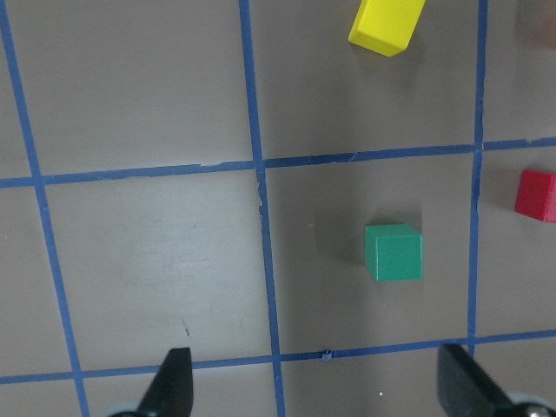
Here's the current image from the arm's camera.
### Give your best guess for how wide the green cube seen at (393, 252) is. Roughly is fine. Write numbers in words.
Six centimetres

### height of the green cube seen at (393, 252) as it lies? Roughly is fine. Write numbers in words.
Five centimetres

